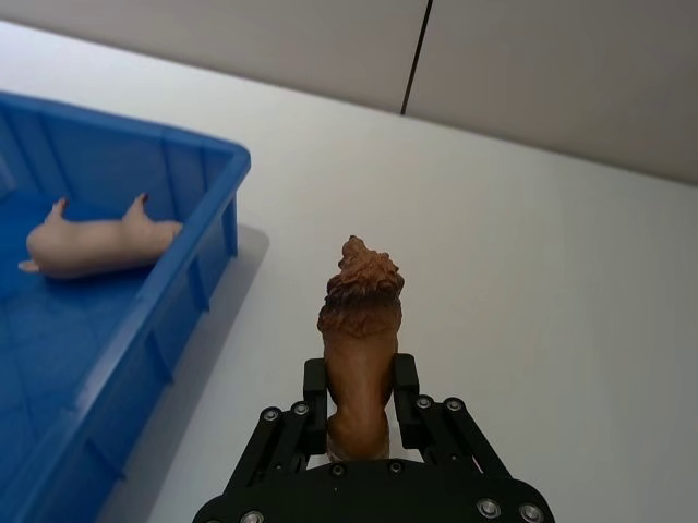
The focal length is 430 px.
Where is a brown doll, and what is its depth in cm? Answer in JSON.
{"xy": [360, 328], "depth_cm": 16.4}
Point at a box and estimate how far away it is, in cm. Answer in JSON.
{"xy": [208, 233], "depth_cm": 21.1}
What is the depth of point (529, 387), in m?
0.250
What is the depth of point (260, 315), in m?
0.260
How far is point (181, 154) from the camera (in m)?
0.258
